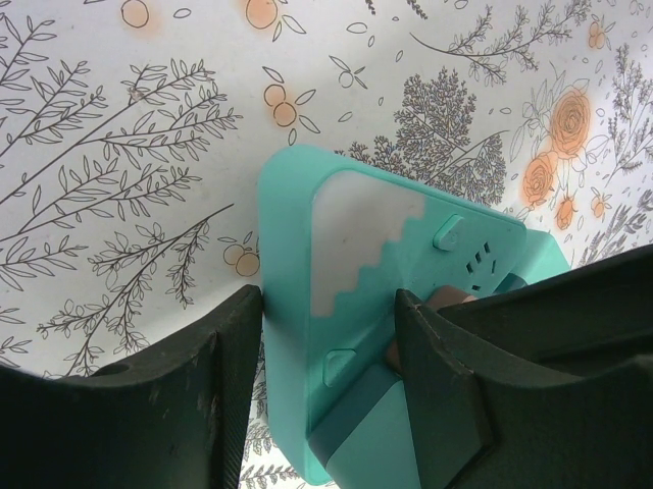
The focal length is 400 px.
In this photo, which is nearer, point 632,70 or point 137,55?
point 137,55

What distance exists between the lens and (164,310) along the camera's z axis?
15.0 centimetres

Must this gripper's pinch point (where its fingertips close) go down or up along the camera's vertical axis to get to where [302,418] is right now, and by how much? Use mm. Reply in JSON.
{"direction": "down", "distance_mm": 44}

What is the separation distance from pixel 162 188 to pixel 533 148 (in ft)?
0.662

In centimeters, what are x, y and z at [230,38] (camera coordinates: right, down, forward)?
(-3.3, -7.4, 14.2)

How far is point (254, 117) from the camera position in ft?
0.497

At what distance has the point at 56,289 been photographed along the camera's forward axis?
0.434 feet

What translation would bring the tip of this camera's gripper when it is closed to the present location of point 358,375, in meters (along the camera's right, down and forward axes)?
(0.012, 0.030, 0.000)

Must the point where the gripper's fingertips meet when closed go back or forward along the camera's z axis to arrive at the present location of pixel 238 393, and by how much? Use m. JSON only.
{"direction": "back", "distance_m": 0.034}

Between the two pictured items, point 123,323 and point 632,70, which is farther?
point 632,70

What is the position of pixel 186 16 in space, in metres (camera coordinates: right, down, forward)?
(-0.046, -0.077, 0.134)

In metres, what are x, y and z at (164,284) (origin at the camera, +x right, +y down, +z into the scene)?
(-0.059, 0.015, 0.149)

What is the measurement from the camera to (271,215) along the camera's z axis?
0.126 metres

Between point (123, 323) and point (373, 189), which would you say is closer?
point (373, 189)

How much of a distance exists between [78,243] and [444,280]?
0.452 feet

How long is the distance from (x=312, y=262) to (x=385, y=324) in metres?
0.048

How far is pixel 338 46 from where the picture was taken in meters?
0.161

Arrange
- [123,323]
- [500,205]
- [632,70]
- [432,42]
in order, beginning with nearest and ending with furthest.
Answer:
[123,323] → [432,42] → [500,205] → [632,70]

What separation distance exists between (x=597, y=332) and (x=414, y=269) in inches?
2.37

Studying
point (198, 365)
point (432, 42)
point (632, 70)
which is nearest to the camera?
point (198, 365)

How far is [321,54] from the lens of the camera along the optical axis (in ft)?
0.521

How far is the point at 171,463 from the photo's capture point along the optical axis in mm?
71

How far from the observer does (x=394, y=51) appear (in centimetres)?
17.4

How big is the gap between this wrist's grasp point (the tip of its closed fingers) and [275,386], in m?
0.041

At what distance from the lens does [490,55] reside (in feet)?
0.656

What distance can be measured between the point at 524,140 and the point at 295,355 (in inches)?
7.09

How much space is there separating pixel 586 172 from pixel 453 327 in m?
0.222
